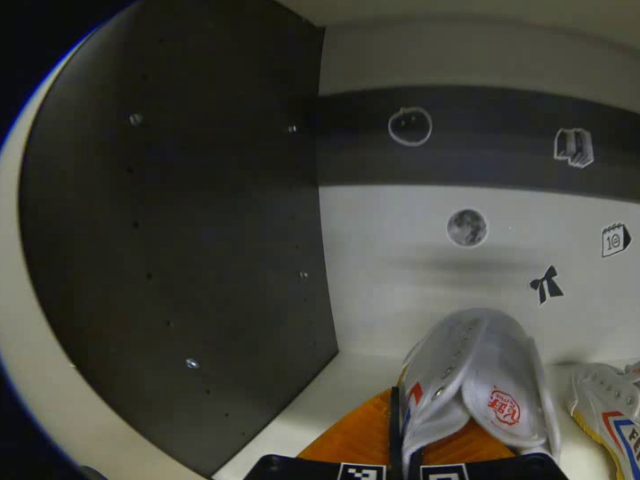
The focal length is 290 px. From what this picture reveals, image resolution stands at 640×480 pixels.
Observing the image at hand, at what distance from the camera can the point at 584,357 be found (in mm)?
200

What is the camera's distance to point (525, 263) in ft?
0.740

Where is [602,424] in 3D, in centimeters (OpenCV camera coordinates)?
(18.0, 14.7, 7.8)

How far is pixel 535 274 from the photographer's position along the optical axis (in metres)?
0.223

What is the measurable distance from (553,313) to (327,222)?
28.1 cm

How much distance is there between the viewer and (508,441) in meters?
0.060

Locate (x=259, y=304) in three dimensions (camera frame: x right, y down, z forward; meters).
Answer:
(-0.051, 0.056, 0.221)

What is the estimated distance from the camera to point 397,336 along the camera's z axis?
32.3cm

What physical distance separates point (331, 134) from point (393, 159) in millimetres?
78

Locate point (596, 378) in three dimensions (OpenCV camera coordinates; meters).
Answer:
(0.218, 0.130, 0.122)

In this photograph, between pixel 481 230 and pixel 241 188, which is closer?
pixel 241 188

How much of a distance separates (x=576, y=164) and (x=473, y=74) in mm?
142

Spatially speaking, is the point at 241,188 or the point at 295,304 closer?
the point at 241,188

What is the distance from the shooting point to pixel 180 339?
0.472 feet

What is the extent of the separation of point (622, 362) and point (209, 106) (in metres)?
0.515

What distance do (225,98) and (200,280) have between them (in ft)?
0.450

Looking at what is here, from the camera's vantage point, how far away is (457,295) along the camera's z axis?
0.894ft

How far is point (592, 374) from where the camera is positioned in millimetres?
131

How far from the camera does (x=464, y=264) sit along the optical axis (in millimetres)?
260

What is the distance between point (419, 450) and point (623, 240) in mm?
295

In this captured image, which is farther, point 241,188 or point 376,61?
point 376,61
